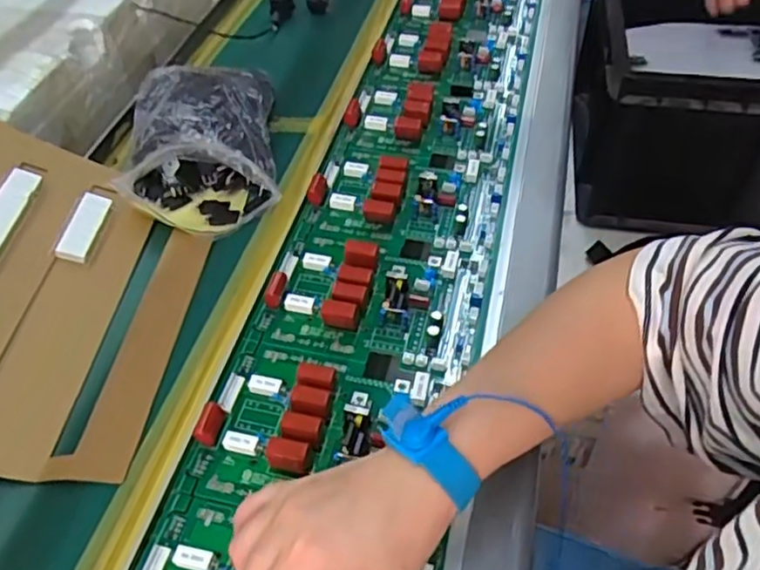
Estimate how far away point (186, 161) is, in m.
0.550
